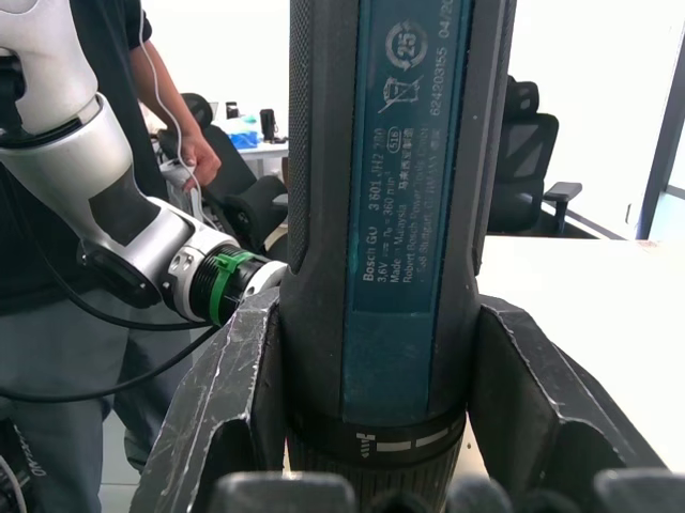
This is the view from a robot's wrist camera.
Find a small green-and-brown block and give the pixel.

No small green-and-brown block visible.

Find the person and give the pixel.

column 162, row 75

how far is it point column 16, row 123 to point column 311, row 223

0.214 meters.

